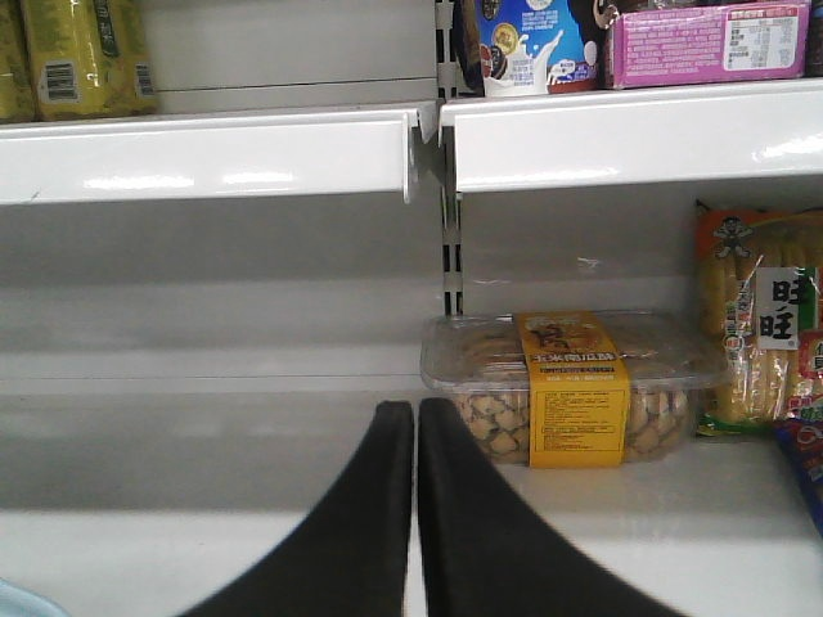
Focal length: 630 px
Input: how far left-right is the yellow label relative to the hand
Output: 4.7 inches to the right
